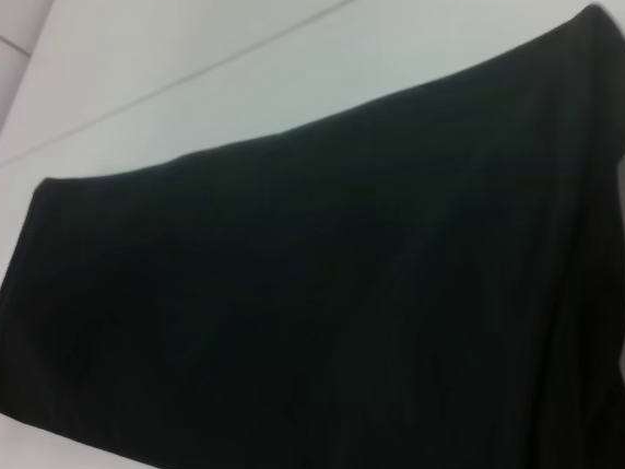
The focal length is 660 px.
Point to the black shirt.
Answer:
[317,299]

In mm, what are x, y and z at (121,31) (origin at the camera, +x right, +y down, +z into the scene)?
(-200, -213, 704)

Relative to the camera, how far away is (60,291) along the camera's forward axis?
51.7 centimetres

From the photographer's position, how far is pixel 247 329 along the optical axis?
1.191 feet

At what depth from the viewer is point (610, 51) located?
0.277m

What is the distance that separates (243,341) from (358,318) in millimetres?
80

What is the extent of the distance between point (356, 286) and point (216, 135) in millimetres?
207

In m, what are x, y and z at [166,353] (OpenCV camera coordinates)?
(-0.089, 0.073, 0.405)

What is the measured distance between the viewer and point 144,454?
1.256 ft

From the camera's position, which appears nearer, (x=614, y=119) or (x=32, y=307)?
(x=614, y=119)

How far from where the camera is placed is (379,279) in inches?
12.35

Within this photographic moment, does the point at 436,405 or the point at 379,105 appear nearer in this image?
the point at 436,405

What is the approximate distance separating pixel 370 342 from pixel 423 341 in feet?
0.095

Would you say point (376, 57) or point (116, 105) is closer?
point (376, 57)

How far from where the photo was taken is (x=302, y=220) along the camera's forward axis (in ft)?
1.220

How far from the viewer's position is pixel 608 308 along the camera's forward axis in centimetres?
23.8

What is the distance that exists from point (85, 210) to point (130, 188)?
0.057 metres

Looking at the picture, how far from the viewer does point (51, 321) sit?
505 millimetres
